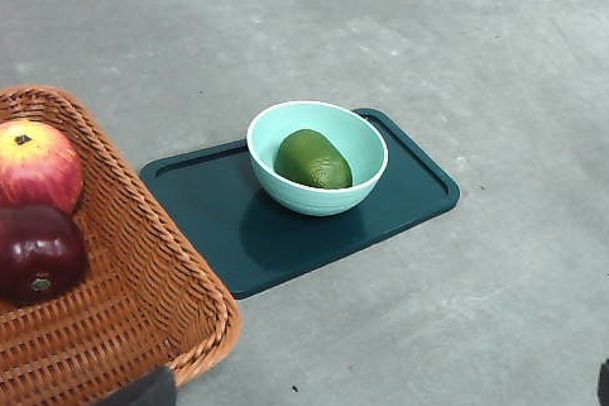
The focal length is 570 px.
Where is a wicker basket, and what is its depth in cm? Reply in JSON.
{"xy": [150, 306], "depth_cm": 40.1}
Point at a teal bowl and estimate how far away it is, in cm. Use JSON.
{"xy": [359, 142], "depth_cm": 53.3}
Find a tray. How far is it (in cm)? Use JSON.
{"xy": [258, 243], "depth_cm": 47.7}
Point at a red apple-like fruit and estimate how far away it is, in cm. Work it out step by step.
Location: (30, 247)
Edges: (31, 205), (31, 302)
Apparent size = 302 - 205 = 97 px
Real size ~ 6.3 cm
Distance = focal length * real size / apparent size = 570 * 6.3 / 97 = 37.0 cm
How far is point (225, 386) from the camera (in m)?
0.390
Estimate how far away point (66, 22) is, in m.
0.630
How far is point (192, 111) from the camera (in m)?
0.577
